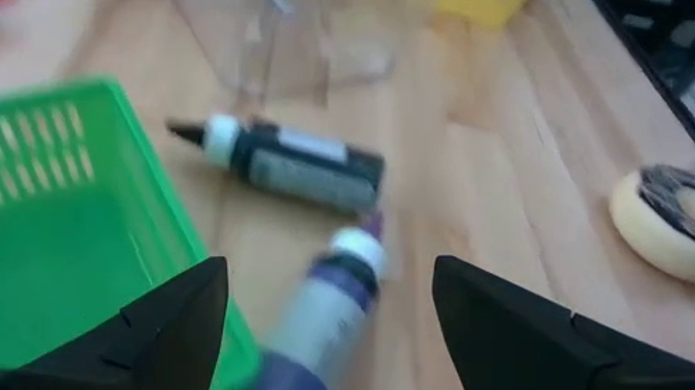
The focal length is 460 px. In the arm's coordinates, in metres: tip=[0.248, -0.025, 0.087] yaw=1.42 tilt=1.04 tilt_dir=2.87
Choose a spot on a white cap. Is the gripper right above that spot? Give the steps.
White cap: pixel (224, 127)
Going straight down, the gripper lands at: (283, 366)
Offset right in the picture: about -0.032 m
Offset up in the picture: about 0.124 m
Picture right, in the arm's axes = (cos(yaw), sin(yaw)) = (cos(1.42), sin(1.42)) = (0.150, 0.989)
Picture up, in the arm's axes = (-sin(yaw), cos(yaw)) = (-0.989, 0.150)
Move = offset right * picture right + offset up * picture up = -0.032 * (0.150, 0.989) + 0.124 * (-0.989, 0.150) = (-0.127, -0.013) m
Goal = tip + move = (0.248, -0.025) + (-0.127, -0.013) = (0.121, -0.038) m
Distance to move = sqrt((-0.127)^2 + (-0.013)^2) = 0.128 m
Lined up (within 0.02 m)? 0.128 >= 0.02, so no
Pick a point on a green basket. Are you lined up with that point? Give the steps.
Green basket: pixel (14, 224)
Going straight down, the gripper lands at: (283, 366)
Offset right in the picture: about -0.123 m
Offset up in the picture: about 0.068 m
Picture right, in the arm's axes = (cos(yaw), sin(yaw)) = (cos(1.42), sin(1.42)) = (0.150, 0.989)
Picture up, in the arm's axes = (-sin(yaw), cos(yaw)) = (-0.989, 0.150)
Move = offset right * picture right + offset up * picture up = -0.123 * (0.150, 0.989) + 0.068 * (-0.989, 0.150) = (-0.086, -0.111) m
Goal = tip + move = (0.248, -0.025) + (-0.086, -0.111) = (0.162, -0.136) m
Distance to move = sqrt((-0.086)^2 + (-0.111)^2) = 0.140 m
Lined up (within 0.02 m)? 0.140 >= 0.02, so no
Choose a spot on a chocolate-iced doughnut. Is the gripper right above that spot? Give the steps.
Chocolate-iced doughnut: pixel (675, 214)
Going straight down, the gripper lands at: (283, 366)
Offset right in the picture: about 0.232 m
Offset up in the picture: about 0.102 m
Picture right, in the arm's axes = (cos(yaw), sin(yaw)) = (cos(1.42), sin(1.42)) = (0.150, 0.989)
Picture up, in the arm's axes = (-sin(yaw), cos(yaw)) = (-0.989, 0.150)
Move = offset right * picture right + offset up * picture up = 0.232 * (0.150, 0.989) + 0.102 * (-0.989, 0.150) = (-0.066, 0.245) m
Goal = tip + move = (0.248, -0.025) + (-0.066, 0.245) = (0.182, 0.220) m
Distance to move = sqrt((-0.066)^2 + 0.245^2) = 0.254 m
Lined up (within 0.02 m)? 0.254 >= 0.02, so no
